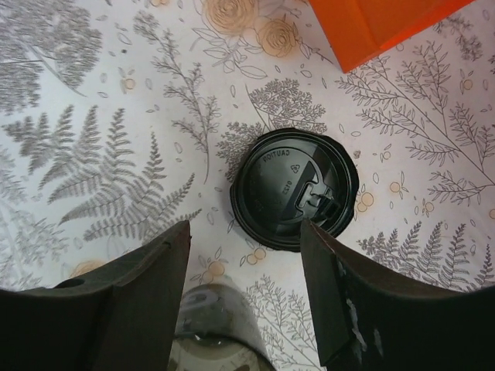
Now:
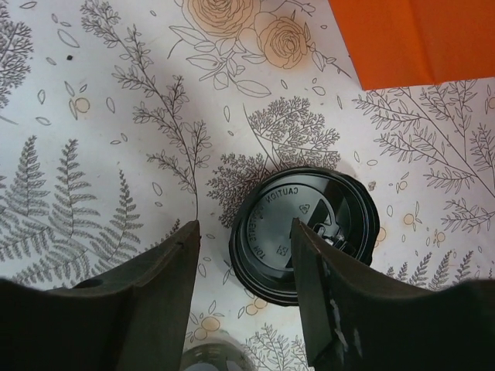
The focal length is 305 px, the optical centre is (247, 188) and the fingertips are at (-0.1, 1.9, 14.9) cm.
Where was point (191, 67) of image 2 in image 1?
[207, 57]
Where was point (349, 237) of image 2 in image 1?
[338, 199]
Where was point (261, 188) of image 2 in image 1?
[259, 150]
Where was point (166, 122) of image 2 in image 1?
[187, 97]
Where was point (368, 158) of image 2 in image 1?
[352, 129]
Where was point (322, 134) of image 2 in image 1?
[310, 108]
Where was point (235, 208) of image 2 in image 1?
[238, 167]
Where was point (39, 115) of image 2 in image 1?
[100, 90]
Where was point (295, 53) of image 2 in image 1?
[286, 45]
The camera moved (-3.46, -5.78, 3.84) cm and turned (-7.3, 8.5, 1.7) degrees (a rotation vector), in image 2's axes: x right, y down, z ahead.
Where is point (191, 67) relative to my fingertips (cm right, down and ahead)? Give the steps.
Match in image 1: (207, 57)
Lens distortion: small
Without the rotation = (207, 57) rotated by (7.3, -8.5, -1.7) degrees = (150, 5)
Shift in y = 5 - 67 = -62 px
Pixels from centre = 5 - 188 = -183 px
Depth = (focal length × move down - pixels from centre × move ahead) / shift = (305 × (-5.78) - (-183) × 3.84) / (-62) = (-1762.9 - (-702.72)) / (-62) = -1060.18 / (-62) = 17.1 cm
Right of the camera = (x - centre x) × depth / focal length = (191 - 247) × 17.1 / 305 = -3.1 cm
Down from the camera = (y - centre y) × depth / focal length = (67 - 188) × 17.1 / 305 = -6.8 cm
From the fingertips = (right, down, depth) - fingertips = (-3.1, -6.8, 17.1) - (-0.1, 1.9, 14.9) = (-3.0, -8.7, 2.2) cm
Would closing now pinch that exact spot? no
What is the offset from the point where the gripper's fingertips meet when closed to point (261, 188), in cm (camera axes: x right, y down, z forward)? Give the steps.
Match in image 1: (259, 150)
Lens distortion: small
Without the rotation = (259, 150) rotated by (7.3, -8.5, -1.7) degrees = (212, 110)
Shift in y = 110 - 188 = -78 px
Pixels from centre = 110 - 188 = -78 px
Depth = (focal length × move down - pixels from centre × move ahead) / shift = (305 × (-5.78) - (-78) × 3.84) / (-78) = (-1762.9 - (-299.52)) / (-78) = -1463.38 / (-78) = 18.8 cm
Right of the camera = (x - centre x) × depth / focal length = (261 - 247) × 18.8 / 305 = 0.9 cm
Down from the camera = (y - centre y) × depth / focal length = (188 - 188) × 18.8 / 305 = 0.0 cm
From the fingertips = (right, down, depth) - fingertips = (0.9, 0.0, 18.8) - (-0.1, 1.9, 14.9) = (1.0, -1.9, 3.9) cm
Would closing now pinch that exact spot? no
